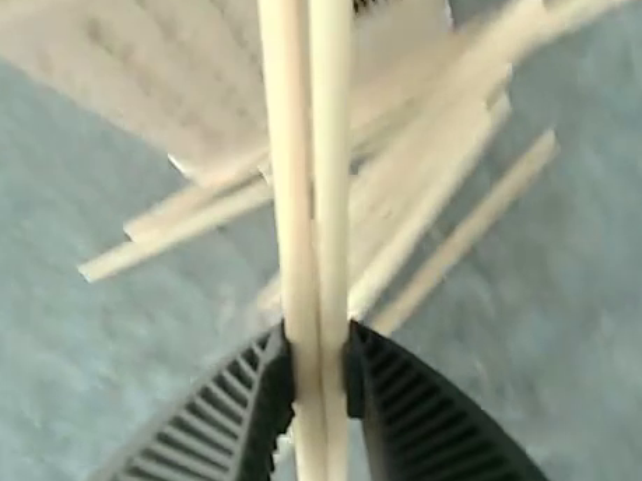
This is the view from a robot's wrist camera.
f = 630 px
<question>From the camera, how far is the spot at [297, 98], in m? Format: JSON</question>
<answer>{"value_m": 0.109}</answer>
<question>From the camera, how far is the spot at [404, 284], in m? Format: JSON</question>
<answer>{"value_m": 0.275}</answer>
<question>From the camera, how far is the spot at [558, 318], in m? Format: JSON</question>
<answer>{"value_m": 0.261}</answer>
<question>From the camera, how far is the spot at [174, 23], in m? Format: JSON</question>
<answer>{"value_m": 0.192}</answer>
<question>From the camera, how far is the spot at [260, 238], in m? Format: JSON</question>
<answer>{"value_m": 0.292}</answer>
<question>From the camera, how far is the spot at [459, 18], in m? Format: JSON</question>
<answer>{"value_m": 0.282}</answer>
